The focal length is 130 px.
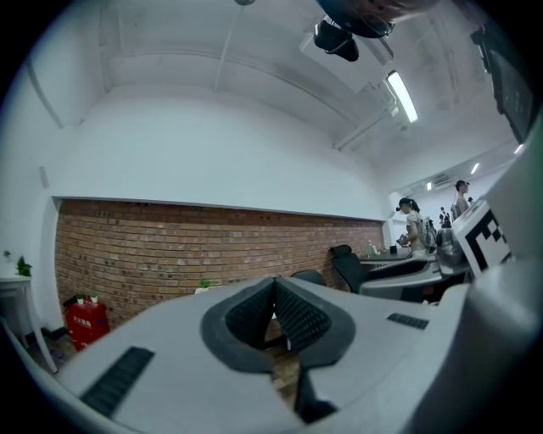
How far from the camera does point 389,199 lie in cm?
263.8

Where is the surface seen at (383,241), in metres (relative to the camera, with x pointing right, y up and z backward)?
(2.766, -0.625, -2.558)

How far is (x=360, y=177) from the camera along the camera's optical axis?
227.2 cm

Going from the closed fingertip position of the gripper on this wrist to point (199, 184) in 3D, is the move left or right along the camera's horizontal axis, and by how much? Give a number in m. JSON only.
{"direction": "left", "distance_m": 0.582}

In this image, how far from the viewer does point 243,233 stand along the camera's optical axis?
1141 mm

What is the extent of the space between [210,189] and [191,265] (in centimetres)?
63.1

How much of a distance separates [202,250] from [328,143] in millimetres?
2465

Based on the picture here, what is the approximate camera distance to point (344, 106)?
1.55m

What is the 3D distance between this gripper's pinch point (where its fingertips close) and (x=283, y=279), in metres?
0.007

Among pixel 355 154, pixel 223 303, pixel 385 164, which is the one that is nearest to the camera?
pixel 223 303

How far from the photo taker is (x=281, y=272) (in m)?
1.21

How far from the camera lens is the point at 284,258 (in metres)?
1.26

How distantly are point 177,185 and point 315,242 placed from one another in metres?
1.51

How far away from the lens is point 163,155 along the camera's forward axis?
0.82m

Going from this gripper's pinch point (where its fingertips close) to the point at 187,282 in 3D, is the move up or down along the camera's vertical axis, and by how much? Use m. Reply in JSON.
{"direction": "down", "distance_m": 0.472}

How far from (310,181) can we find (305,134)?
86.1cm

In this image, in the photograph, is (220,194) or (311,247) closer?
(220,194)

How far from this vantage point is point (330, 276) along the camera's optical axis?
1.48 meters

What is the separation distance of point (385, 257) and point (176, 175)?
8.722 feet

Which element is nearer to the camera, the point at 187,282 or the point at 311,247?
the point at 187,282

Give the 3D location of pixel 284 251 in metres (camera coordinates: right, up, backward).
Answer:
(0.127, -0.363, -1.283)

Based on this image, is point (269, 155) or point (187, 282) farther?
point (269, 155)

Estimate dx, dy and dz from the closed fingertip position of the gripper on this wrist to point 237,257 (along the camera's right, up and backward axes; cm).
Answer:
(-31.3, -30.6, -95.3)

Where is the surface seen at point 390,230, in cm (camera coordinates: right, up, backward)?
(291.8, -37.0, -248.7)

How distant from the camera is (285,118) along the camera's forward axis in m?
1.63

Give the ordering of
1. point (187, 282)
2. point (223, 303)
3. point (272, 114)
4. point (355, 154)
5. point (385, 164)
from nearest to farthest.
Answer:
1. point (223, 303)
2. point (187, 282)
3. point (272, 114)
4. point (355, 154)
5. point (385, 164)

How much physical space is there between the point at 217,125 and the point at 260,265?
4.858ft
